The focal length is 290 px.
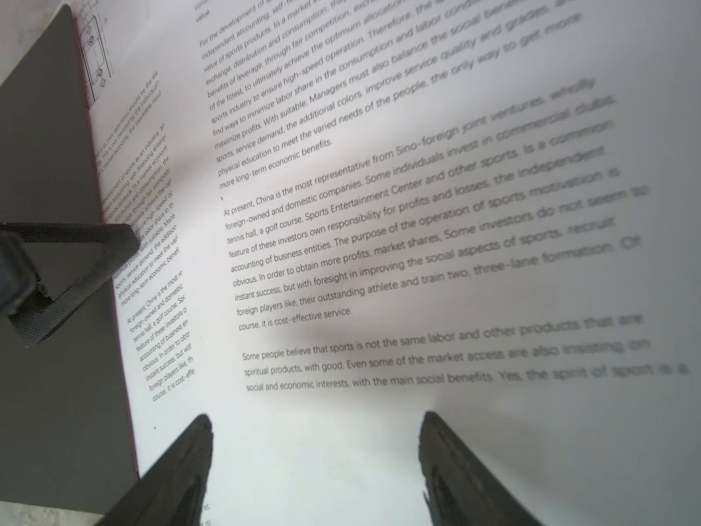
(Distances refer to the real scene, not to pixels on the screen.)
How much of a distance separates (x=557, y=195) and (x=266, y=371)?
0.121 m

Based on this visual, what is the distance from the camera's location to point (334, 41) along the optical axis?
11.8 cm

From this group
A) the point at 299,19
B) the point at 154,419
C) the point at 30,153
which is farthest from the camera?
the point at 30,153

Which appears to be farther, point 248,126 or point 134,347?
point 134,347

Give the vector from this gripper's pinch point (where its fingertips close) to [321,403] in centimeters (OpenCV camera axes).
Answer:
(0.0, 0.3, 2.5)

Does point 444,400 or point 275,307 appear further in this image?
point 275,307

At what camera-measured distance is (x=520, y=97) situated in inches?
3.88

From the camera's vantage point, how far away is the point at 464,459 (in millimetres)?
76

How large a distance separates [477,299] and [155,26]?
0.208m

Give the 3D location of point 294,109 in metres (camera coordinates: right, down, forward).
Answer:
(-0.025, -0.061, 0.123)

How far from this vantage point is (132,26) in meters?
0.158

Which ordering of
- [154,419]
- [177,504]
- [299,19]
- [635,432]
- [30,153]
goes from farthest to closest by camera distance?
[30,153]
[154,419]
[299,19]
[635,432]
[177,504]

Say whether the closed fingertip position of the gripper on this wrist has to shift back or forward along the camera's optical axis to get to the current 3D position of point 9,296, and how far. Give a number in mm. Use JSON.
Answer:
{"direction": "back", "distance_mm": 32}

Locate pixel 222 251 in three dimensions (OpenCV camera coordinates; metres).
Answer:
(-0.062, -0.005, 0.135)

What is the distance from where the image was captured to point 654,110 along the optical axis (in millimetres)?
89

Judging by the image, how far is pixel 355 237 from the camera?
0.115 m

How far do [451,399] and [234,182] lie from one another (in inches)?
4.79

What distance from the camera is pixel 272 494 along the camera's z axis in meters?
0.126

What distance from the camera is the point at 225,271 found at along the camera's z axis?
134mm

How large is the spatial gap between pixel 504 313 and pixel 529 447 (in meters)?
0.038

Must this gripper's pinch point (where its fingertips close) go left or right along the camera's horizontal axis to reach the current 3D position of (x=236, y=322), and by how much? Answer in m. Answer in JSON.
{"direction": "left", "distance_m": 0.041}

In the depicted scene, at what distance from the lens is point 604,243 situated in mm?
92

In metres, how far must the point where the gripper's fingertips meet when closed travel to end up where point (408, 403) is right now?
0.036

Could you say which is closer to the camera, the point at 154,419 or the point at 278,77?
the point at 278,77

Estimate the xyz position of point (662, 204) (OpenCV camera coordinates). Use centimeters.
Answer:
(8.2, -1.5, 8.9)

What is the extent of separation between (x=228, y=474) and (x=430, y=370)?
10.6 centimetres

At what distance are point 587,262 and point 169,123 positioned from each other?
0.187 m
